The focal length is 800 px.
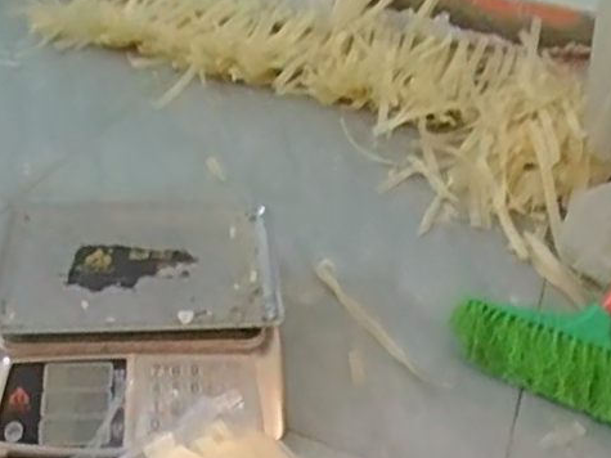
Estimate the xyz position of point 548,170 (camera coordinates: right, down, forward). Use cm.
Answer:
(41.4, -10.0, 136.4)

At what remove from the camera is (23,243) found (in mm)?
1049

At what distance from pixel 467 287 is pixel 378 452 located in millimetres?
346

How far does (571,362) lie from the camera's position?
0.99 meters

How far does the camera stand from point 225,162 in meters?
1.44

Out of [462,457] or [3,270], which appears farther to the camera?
[3,270]

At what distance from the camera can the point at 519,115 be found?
57.94 inches

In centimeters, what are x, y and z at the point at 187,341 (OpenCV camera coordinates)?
(-13.6, 12.9, 92.7)

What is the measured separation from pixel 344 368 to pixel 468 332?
0.552ft

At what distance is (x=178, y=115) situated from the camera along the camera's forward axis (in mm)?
1529

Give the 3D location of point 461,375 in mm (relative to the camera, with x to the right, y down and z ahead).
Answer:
(202, 190, 1044)

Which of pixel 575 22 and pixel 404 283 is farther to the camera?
pixel 575 22

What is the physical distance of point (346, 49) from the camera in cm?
165.4

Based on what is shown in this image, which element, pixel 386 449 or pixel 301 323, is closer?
pixel 386 449

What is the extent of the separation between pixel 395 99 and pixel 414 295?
0.48 m

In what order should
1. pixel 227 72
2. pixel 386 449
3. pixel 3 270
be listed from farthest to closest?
pixel 227 72
pixel 3 270
pixel 386 449

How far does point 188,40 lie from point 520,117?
0.69 meters

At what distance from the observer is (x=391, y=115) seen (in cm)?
149.5

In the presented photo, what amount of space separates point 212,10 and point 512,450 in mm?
1165

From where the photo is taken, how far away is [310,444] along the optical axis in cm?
92.8

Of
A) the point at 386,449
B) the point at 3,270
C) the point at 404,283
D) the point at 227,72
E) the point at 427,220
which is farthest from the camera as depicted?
the point at 227,72

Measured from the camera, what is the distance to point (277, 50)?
65.22 inches

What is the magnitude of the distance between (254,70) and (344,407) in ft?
2.66
